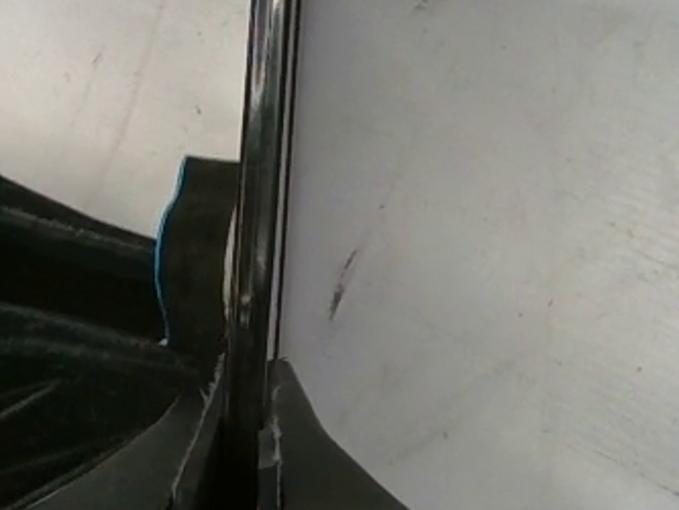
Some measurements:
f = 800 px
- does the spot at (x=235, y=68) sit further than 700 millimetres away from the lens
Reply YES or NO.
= NO
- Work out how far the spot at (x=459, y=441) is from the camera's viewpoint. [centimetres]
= 28.0
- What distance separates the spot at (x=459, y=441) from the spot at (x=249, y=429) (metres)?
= 0.187
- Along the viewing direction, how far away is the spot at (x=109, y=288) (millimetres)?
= 198
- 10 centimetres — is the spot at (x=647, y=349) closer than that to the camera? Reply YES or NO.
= NO
